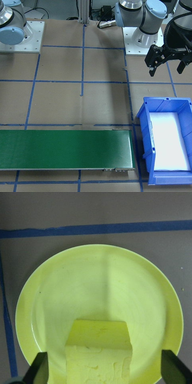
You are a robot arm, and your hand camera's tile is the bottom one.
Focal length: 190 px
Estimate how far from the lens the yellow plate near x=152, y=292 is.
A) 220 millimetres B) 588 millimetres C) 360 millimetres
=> A
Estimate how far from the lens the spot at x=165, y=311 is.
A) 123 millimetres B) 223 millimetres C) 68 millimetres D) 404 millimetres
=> B
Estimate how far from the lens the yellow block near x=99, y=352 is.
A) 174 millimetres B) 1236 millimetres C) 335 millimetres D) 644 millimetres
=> A
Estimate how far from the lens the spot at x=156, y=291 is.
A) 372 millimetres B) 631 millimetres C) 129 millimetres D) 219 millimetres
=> D
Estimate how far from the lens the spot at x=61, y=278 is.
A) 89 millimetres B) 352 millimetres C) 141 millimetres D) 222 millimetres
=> D
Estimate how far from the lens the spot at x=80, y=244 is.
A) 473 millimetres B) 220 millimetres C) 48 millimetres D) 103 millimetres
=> B
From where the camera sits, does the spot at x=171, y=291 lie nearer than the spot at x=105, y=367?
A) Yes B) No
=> B
